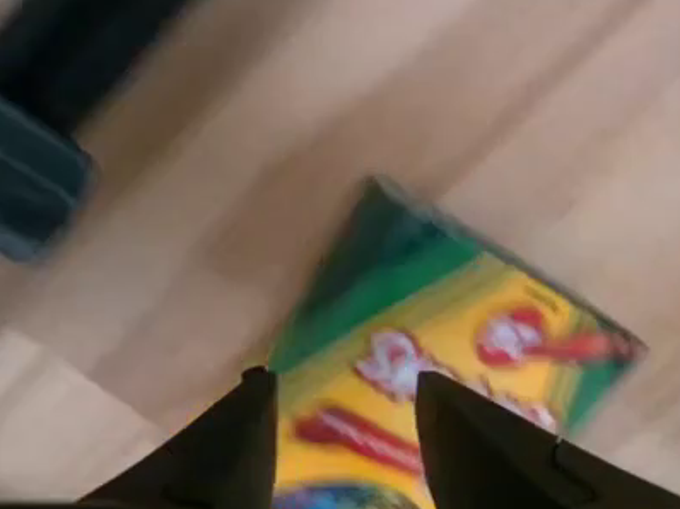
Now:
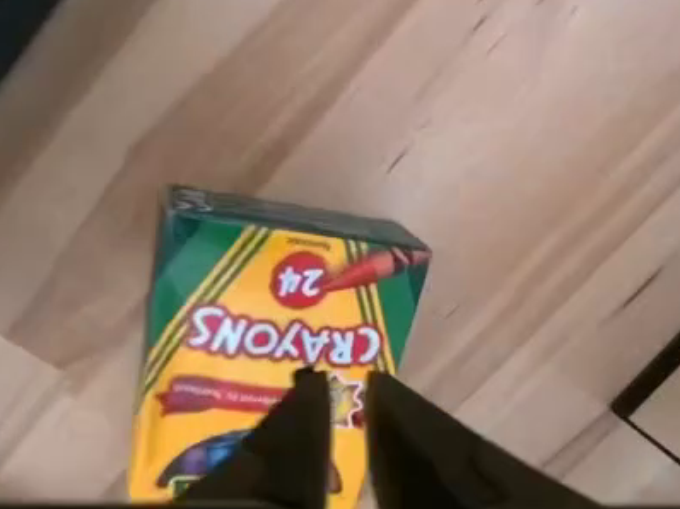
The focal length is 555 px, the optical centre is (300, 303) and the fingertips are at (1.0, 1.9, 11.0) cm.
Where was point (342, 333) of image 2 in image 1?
[517, 403]
